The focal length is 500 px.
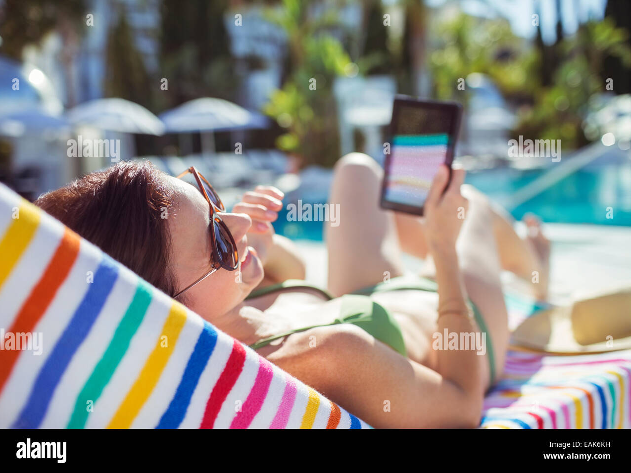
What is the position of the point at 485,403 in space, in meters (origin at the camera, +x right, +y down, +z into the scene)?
(0.60, 0.59, 1.77)

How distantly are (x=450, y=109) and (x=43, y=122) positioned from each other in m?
9.53

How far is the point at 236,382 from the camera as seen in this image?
99 cm

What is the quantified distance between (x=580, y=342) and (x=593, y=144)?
59.3 feet

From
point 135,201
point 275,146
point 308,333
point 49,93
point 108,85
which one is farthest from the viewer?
point 275,146

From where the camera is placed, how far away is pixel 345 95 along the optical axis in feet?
43.2

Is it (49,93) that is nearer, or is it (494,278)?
(494,278)

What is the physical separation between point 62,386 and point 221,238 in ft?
1.72

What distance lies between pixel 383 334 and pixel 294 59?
14300mm

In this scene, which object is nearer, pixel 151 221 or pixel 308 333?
pixel 151 221

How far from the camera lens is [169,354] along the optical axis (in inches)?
35.4

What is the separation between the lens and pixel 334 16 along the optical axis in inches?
585

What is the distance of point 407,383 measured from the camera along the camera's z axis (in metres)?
1.34

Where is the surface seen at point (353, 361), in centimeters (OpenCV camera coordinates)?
(10, 32, 128)

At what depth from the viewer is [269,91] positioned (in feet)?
74.9

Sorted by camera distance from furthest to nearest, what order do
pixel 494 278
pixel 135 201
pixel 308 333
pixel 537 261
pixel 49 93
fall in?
pixel 49 93 > pixel 537 261 > pixel 494 278 > pixel 308 333 > pixel 135 201

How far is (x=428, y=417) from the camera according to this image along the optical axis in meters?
1.36

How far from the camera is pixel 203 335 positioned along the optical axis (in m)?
0.94

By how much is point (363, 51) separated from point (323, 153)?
31.7 ft

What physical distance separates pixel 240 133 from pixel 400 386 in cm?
2210

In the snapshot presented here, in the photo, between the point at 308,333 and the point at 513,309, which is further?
the point at 513,309

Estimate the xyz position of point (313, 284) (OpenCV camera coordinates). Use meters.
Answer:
(-0.01, 0.19, 1.94)

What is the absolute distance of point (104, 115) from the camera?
10.8m
